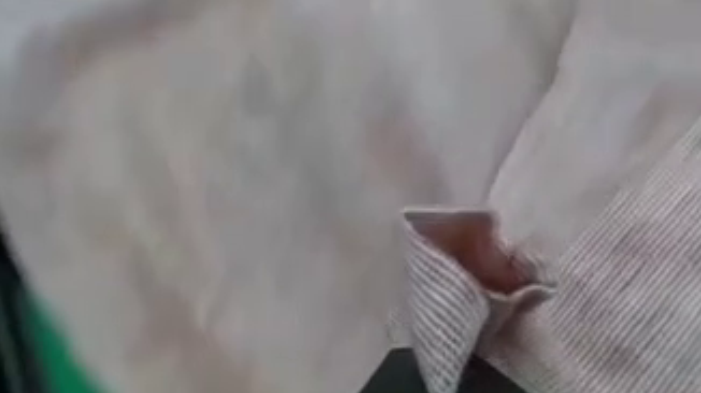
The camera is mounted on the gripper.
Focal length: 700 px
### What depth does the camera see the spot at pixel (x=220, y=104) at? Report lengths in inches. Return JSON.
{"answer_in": 12.8}

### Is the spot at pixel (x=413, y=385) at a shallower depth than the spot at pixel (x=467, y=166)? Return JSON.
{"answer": true}

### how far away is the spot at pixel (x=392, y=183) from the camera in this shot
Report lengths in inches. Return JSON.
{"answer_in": 11.8}

